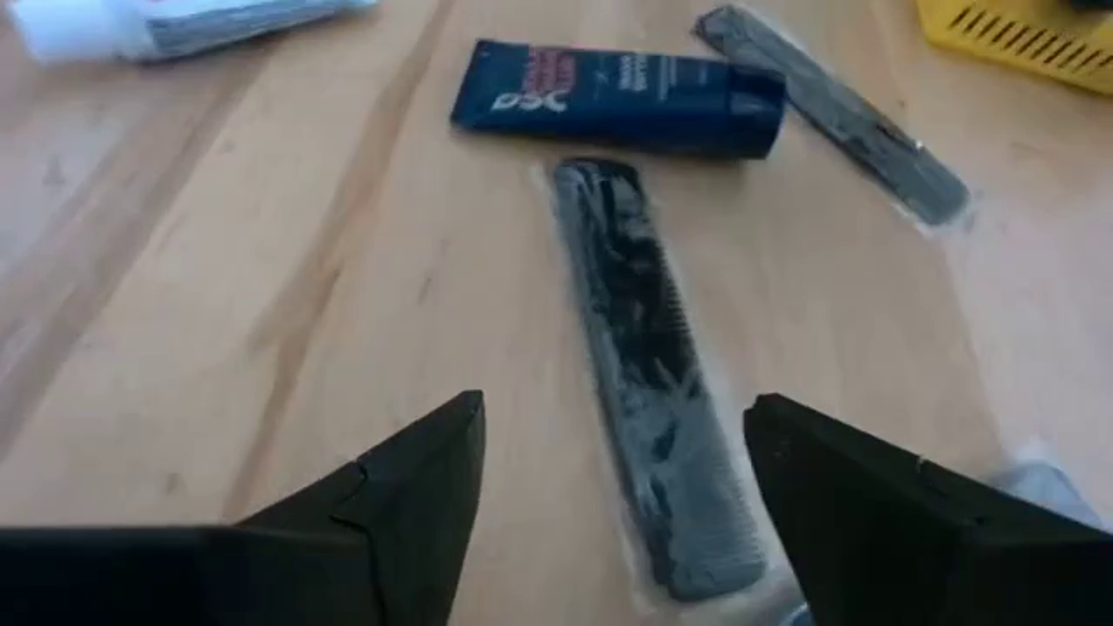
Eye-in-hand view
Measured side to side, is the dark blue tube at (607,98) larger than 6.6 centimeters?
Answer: Nope.
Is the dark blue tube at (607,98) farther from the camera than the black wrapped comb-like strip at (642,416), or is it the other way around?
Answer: dark blue tube
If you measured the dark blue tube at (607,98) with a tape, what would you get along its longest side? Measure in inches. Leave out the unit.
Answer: 4.0
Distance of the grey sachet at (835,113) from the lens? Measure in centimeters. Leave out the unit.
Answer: 22.2
